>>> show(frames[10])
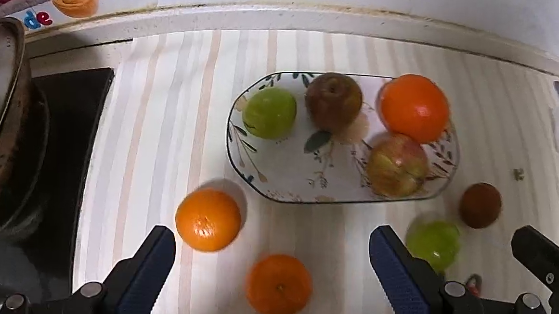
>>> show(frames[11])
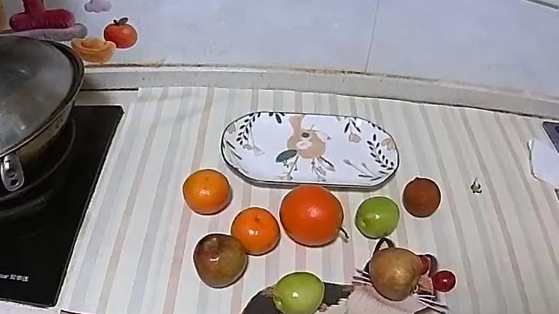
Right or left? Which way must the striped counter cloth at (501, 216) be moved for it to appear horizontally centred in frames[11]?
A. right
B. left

B

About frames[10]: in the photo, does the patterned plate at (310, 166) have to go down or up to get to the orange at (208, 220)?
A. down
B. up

A

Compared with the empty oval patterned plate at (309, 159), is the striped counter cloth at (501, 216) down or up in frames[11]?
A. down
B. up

A

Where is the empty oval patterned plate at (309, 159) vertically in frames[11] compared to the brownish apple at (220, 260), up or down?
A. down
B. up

B

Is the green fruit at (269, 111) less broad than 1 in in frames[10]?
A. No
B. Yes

A

